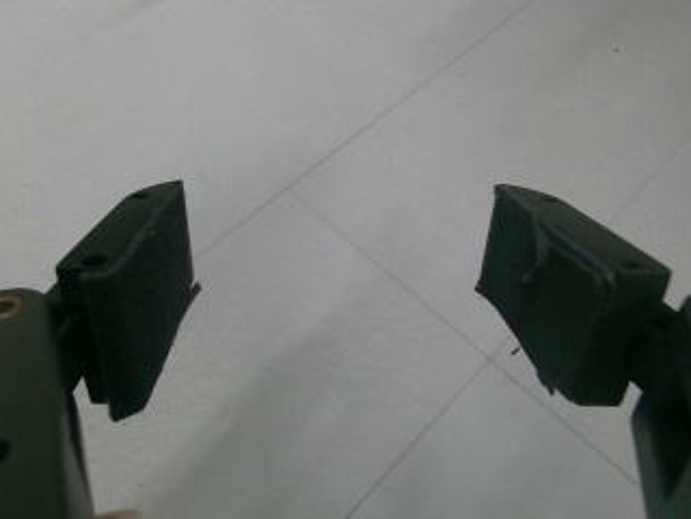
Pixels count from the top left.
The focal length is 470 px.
Seen from the camera, the surface at (x=210, y=305) lies at a depth of fifteen centimetres.
The surface at (x=288, y=321) has a depth from the camera of fifteen centimetres.
The z-distance from the camera to the surface at (x=381, y=141) is nineteen centimetres.
Depth-wise, of the surface at (x=48, y=33) and the surface at (x=381, y=200), the nearer is the surface at (x=381, y=200).
Measured from the camera, the surface at (x=439, y=42) is twenty-two centimetres away.
